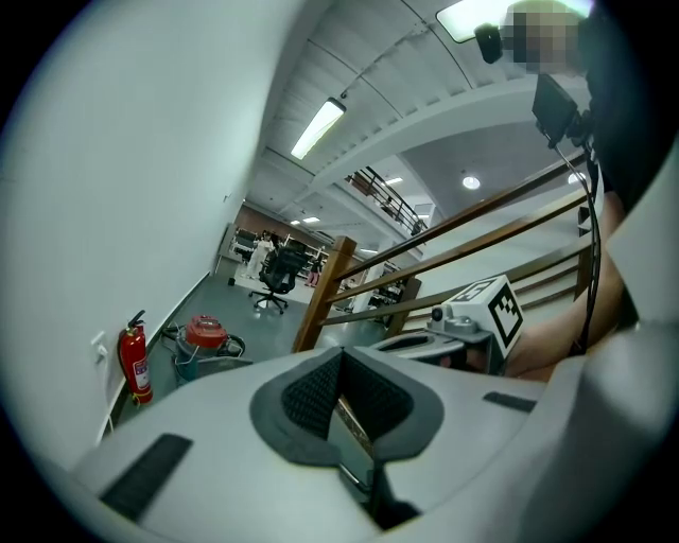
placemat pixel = no placemat in view
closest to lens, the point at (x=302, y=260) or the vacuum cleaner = the vacuum cleaner
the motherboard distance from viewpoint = not visible
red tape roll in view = 0
